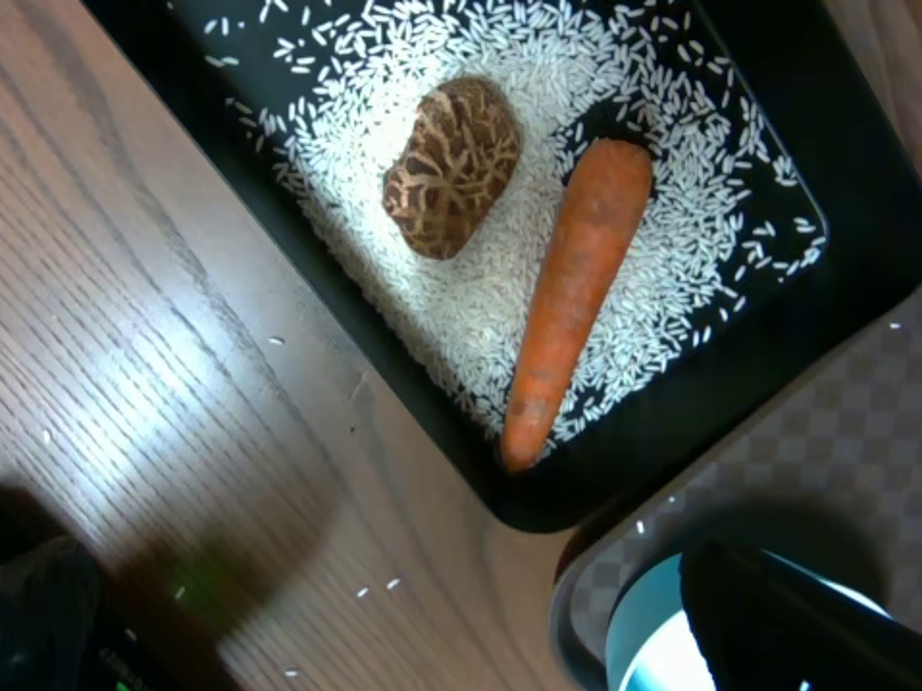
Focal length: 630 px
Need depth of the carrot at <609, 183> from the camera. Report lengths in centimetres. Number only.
22.1
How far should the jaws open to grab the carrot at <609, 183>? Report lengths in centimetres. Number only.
2.4
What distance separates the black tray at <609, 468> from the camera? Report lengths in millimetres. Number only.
261
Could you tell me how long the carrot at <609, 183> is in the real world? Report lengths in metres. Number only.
0.135
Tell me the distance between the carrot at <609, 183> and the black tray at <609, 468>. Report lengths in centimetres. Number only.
11.7
